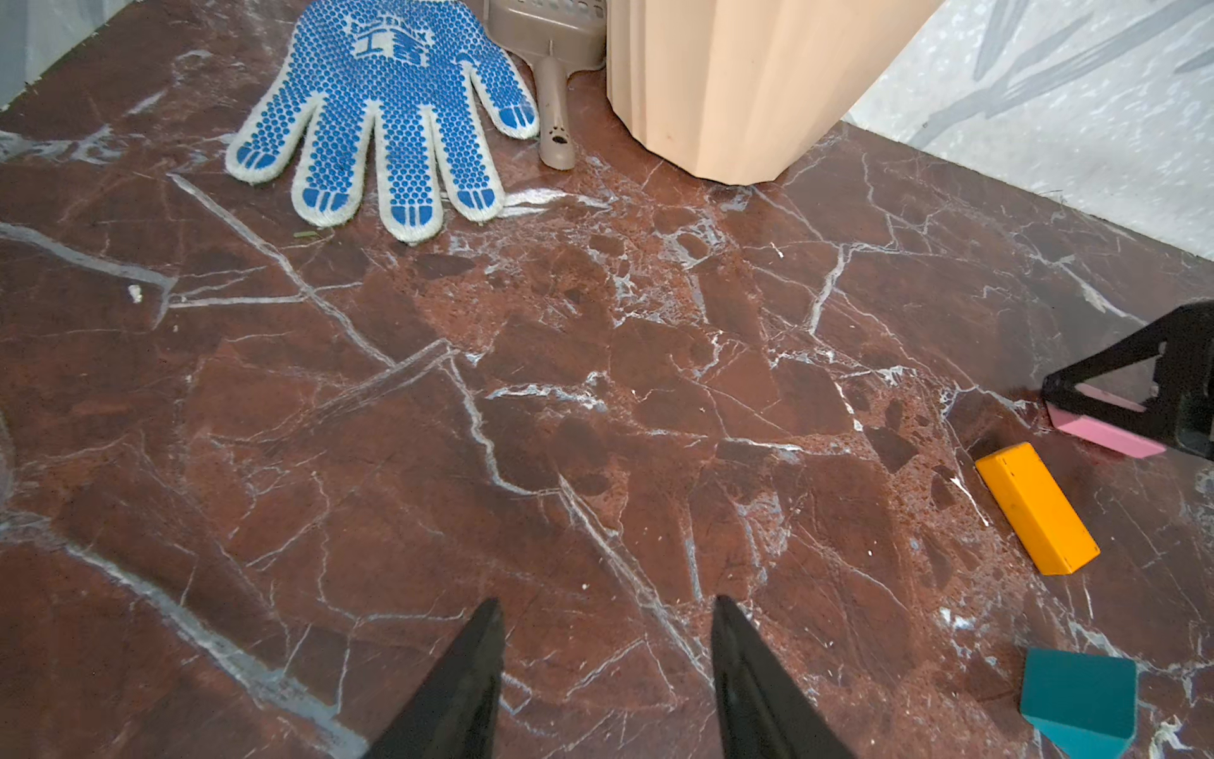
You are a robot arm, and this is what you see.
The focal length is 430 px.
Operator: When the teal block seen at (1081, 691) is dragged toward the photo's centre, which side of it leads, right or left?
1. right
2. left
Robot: 2.
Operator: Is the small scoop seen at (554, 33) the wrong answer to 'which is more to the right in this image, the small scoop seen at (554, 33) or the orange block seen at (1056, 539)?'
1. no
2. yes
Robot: 2.
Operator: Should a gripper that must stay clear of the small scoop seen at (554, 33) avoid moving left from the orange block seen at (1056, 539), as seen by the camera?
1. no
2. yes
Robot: 2.
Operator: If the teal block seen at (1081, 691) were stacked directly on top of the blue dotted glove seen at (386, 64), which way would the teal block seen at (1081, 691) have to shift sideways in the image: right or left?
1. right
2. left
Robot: 2.
